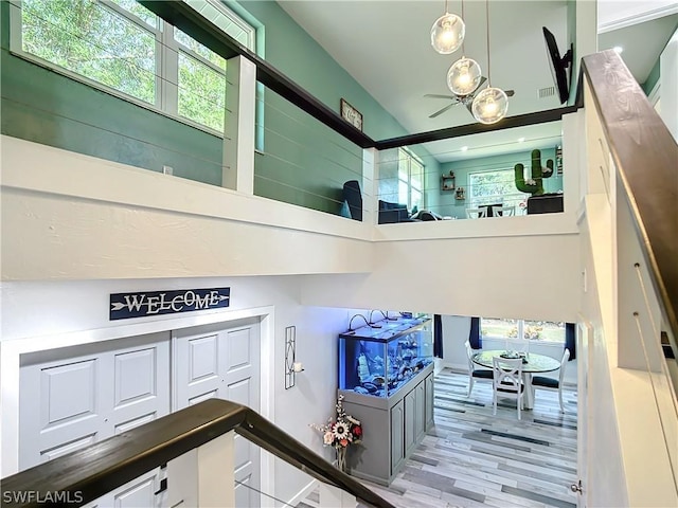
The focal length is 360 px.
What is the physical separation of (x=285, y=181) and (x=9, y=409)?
277cm

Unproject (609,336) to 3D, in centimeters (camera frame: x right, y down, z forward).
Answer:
(80, 24, 105)

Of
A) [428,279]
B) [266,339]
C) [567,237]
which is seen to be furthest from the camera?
[266,339]

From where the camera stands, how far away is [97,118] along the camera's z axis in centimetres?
218

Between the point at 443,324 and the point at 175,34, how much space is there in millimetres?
8020

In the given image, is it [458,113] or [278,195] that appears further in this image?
[458,113]

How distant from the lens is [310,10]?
12.9 feet

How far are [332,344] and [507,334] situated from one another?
5.47m

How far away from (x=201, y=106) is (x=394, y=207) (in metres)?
2.62

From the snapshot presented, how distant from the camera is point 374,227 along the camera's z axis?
309cm

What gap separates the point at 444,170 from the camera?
917 centimetres

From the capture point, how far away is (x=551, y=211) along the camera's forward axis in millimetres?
2680

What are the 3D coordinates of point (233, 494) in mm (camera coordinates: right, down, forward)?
(-167, 382, 564)

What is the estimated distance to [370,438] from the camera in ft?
14.2

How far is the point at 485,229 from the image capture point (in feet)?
8.67

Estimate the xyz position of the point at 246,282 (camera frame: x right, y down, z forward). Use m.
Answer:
(-0.86, 0.26, 3.29)

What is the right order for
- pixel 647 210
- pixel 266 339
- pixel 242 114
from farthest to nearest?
1. pixel 266 339
2. pixel 242 114
3. pixel 647 210

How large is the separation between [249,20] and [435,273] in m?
3.05

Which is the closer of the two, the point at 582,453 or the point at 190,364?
the point at 582,453

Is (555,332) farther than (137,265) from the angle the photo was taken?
Yes

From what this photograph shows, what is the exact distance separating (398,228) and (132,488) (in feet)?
9.01

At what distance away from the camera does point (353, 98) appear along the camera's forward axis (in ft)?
17.5

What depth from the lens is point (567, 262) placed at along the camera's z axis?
7.85 ft
